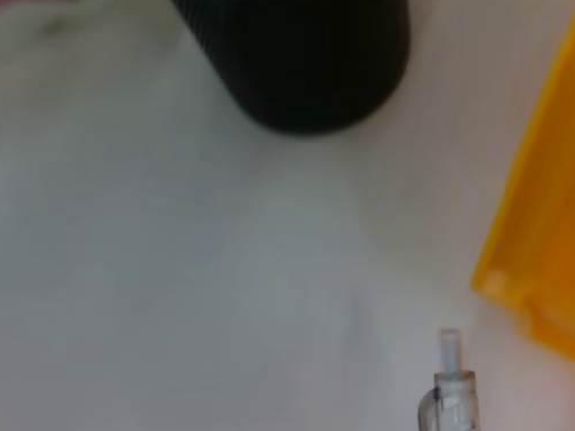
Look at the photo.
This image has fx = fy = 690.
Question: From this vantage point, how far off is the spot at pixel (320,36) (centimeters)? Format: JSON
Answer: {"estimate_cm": 21.5}

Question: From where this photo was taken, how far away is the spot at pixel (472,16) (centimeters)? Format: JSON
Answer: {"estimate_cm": 27.4}

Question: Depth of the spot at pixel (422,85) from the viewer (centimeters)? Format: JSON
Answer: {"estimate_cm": 27.0}

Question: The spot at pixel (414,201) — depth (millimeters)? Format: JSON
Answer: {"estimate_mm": 258}

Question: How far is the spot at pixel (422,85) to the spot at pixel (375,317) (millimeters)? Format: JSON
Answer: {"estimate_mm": 93}

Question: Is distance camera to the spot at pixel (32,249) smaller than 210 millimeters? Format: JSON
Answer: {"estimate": false}

